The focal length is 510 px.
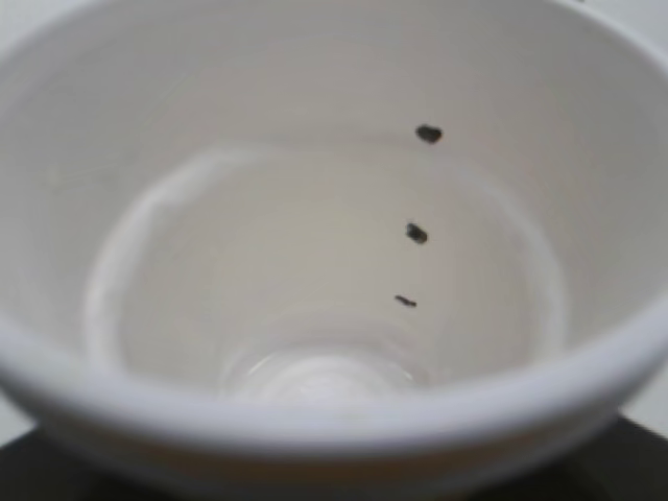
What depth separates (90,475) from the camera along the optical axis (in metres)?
0.059

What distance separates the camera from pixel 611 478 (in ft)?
0.185

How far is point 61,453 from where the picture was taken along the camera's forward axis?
6.5 cm

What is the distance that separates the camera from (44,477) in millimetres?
58
